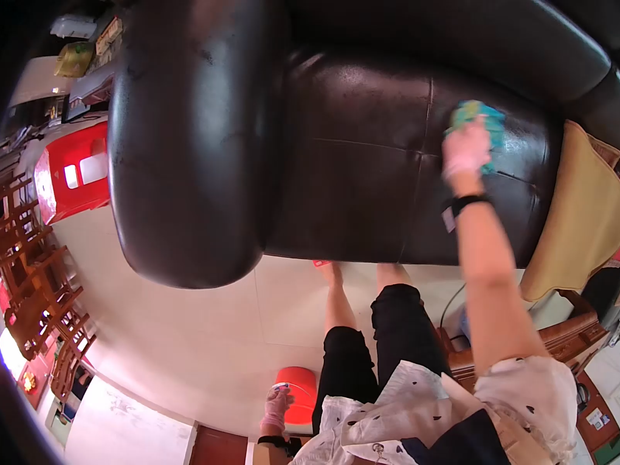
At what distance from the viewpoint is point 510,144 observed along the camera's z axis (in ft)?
1.30

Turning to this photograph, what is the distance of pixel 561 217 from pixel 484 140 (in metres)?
0.38

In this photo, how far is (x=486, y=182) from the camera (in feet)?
1.43

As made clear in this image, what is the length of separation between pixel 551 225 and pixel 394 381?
2.004 feet

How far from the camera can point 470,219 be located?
1.088ft

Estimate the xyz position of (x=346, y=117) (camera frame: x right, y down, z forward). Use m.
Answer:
(0.067, -0.234, 0.443)

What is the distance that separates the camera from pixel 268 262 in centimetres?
101.6

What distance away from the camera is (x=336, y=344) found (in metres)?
0.68

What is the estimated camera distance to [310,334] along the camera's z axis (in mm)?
1177

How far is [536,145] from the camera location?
15.27 inches

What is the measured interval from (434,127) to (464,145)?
8.9cm

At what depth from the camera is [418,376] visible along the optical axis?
0.39 m

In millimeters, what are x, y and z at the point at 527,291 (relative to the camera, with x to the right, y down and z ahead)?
(692, 195, 514)

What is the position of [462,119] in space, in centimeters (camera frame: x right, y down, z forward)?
(29.5, -23.4, 36.8)

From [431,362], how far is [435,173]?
419mm

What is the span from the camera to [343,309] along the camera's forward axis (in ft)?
2.62
